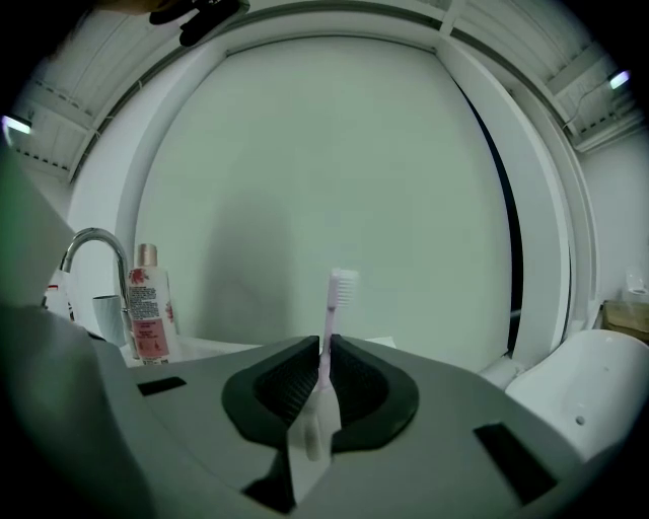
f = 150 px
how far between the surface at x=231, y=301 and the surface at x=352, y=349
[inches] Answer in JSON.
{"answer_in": 12.0}

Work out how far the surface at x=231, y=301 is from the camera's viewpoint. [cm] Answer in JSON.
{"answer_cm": 29.6}

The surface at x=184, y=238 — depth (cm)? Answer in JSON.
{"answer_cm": 31.9}

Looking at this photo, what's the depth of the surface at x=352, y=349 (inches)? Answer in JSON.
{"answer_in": 3.4}

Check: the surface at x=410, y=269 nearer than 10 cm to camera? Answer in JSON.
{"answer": false}

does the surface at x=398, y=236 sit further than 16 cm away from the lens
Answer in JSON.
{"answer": true}

